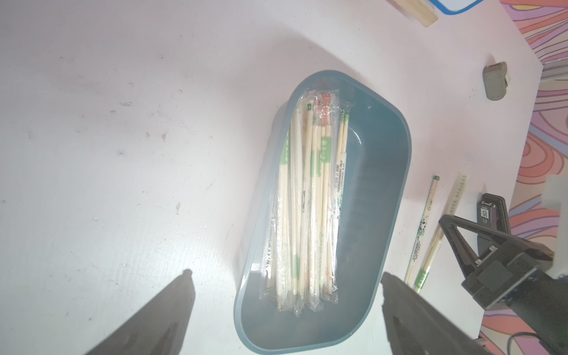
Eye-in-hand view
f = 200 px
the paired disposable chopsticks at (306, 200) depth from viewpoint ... 220 mm
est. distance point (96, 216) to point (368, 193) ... 288 mm
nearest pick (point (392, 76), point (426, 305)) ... point (426, 305)
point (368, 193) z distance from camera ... 268 mm
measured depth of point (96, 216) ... 164 mm
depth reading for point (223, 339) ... 226 mm
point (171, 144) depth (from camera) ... 180 mm
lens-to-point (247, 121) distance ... 207 mm
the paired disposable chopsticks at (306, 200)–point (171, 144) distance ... 143 mm
